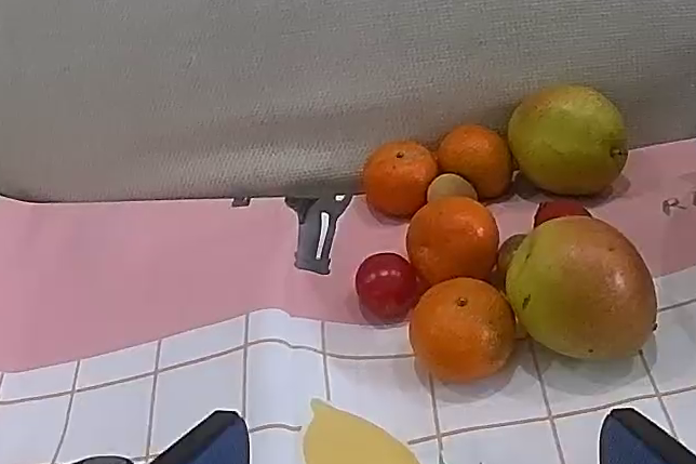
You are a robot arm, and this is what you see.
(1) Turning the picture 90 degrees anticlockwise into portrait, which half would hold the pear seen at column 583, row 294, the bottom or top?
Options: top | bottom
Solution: top
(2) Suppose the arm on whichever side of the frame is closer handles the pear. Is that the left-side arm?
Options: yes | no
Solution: no
